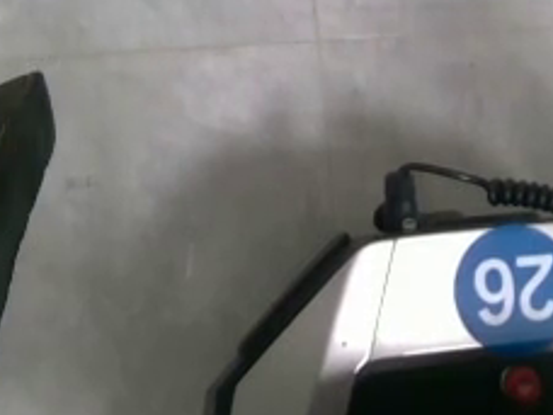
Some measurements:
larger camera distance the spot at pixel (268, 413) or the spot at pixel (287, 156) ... The spot at pixel (287, 156)
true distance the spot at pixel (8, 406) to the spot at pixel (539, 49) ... 70.0 centimetres
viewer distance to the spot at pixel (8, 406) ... 85.4 centimetres
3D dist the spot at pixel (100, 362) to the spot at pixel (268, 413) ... 31.3 centimetres
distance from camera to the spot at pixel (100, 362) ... 86.0 centimetres
